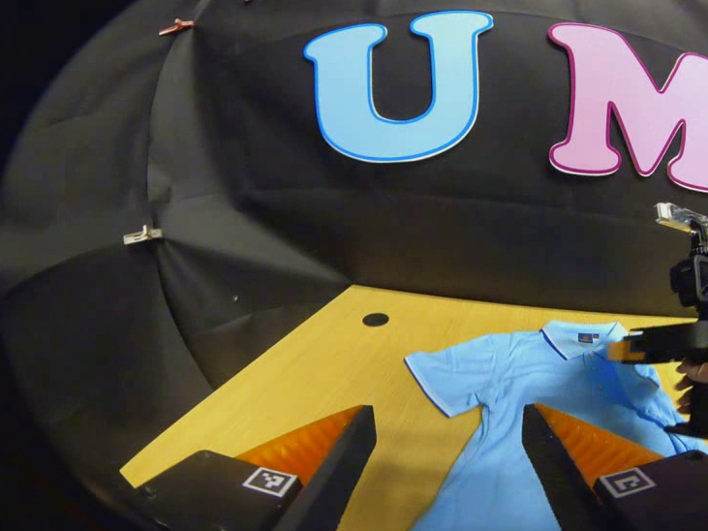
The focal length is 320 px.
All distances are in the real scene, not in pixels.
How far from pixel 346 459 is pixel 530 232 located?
491 millimetres

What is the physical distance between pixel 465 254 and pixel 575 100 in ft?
1.215

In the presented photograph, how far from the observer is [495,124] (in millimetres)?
390

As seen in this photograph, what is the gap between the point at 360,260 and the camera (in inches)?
27.33

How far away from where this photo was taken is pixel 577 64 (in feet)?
0.911

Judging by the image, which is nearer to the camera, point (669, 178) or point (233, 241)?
point (669, 178)

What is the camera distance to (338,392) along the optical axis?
426mm

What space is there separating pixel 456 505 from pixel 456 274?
0.482 m

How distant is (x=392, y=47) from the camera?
403 mm

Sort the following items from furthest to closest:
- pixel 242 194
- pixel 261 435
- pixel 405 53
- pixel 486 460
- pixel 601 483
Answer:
pixel 242 194 → pixel 405 53 → pixel 261 435 → pixel 486 460 → pixel 601 483

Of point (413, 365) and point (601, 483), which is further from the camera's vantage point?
point (413, 365)

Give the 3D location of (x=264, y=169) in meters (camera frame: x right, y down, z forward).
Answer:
(-0.206, -0.228, 0.632)

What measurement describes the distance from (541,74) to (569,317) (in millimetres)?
520

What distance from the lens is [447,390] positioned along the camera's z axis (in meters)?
0.395

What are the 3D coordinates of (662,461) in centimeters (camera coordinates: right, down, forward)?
(8.6, 7.3, 4.0)

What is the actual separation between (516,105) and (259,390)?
2.058 ft

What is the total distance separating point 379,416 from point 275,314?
0.486 meters

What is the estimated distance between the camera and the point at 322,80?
483 millimetres

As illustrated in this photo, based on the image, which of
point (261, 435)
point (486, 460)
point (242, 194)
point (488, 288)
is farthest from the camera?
point (242, 194)

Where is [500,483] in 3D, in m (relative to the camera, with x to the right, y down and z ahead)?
(0.124, 0.259, 0.223)

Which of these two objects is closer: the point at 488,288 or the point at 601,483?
the point at 601,483

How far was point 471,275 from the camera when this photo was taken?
1.922 feet

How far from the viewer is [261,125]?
1.927ft
